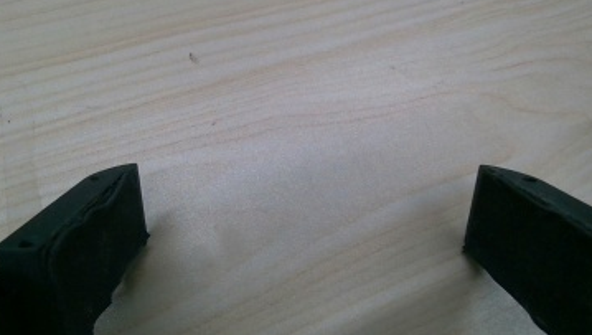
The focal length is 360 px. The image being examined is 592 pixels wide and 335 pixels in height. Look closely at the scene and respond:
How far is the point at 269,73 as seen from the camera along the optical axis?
125 millimetres

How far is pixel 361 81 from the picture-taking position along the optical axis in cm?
12.5

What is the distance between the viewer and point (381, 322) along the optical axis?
0.092m

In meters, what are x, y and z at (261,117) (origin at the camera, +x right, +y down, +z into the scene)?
(-0.012, -0.016, 0.116)

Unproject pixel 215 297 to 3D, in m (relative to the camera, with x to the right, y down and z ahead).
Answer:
(-0.021, 0.034, 0.092)

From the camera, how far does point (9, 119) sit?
4.39 inches

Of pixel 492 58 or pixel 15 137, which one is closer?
pixel 15 137

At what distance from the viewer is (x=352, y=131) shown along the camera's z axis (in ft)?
0.380

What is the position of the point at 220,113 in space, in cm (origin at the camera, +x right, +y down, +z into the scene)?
(-2.5, -1.8, 11.6)

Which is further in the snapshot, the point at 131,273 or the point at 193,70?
the point at 193,70

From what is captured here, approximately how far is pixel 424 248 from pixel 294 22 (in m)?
0.093

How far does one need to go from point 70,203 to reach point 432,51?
125 millimetres

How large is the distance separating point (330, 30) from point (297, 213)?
74 mm

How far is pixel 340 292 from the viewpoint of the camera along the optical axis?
0.309 ft

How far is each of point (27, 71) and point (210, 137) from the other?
0.073 metres

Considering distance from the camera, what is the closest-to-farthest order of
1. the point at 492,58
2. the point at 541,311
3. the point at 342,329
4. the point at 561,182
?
the point at 541,311
the point at 342,329
the point at 561,182
the point at 492,58

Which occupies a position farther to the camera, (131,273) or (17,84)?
(17,84)

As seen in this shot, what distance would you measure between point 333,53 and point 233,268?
0.271 ft

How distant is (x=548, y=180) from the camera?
112 mm

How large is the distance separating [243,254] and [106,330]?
39 millimetres

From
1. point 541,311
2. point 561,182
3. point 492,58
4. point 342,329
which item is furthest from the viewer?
point 492,58

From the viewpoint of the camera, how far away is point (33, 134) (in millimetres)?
110

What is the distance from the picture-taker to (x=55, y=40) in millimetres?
127
